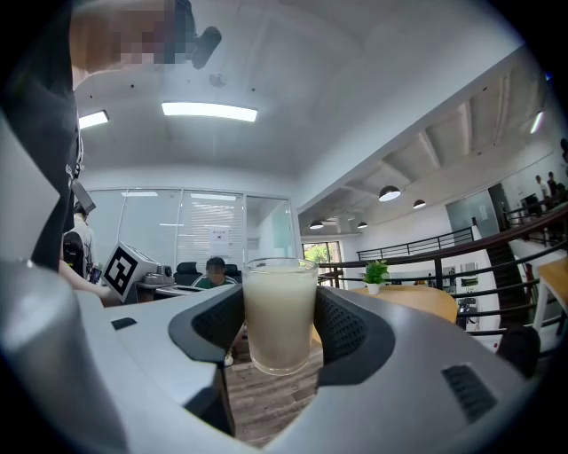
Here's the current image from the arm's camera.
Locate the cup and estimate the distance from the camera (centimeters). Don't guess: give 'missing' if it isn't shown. [280, 310], 8 centimeters
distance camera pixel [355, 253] About 750 centimeters
